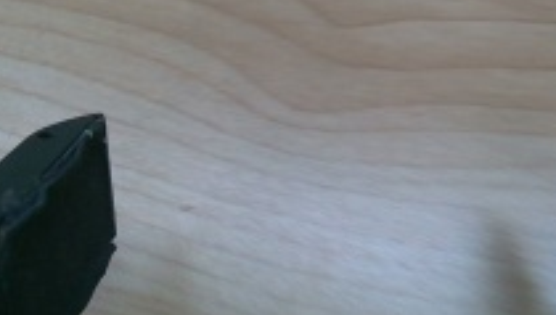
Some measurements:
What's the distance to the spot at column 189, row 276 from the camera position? about 122 millimetres
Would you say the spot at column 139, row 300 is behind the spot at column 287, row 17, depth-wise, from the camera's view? no
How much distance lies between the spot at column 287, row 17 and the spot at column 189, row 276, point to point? about 68 millimetres
